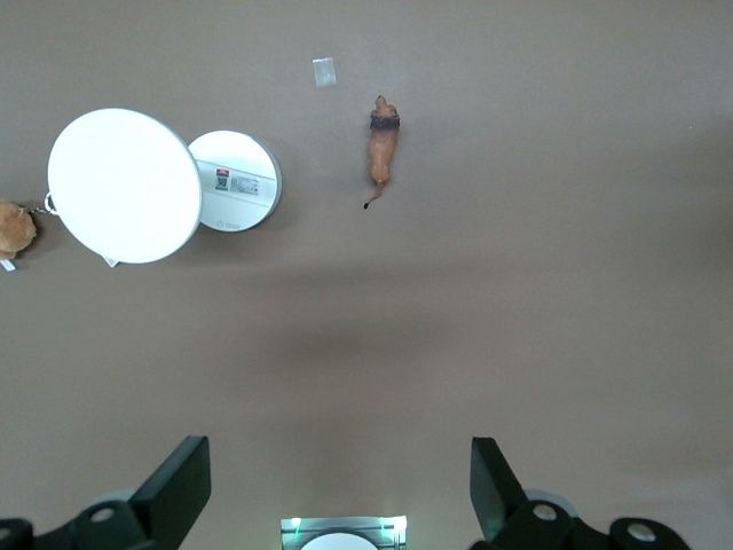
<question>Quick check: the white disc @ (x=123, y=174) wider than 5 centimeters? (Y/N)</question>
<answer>Y</answer>
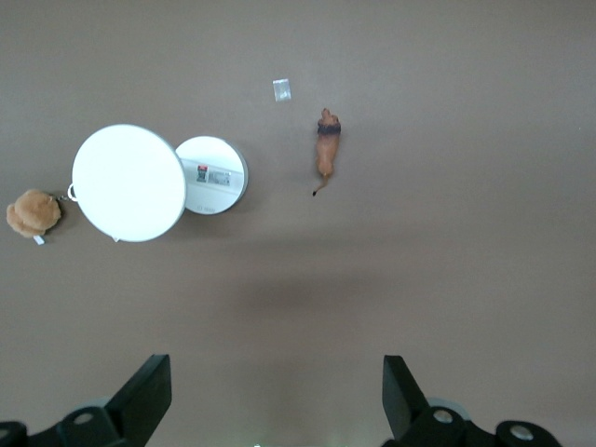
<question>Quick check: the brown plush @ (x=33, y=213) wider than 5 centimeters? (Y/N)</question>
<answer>Y</answer>
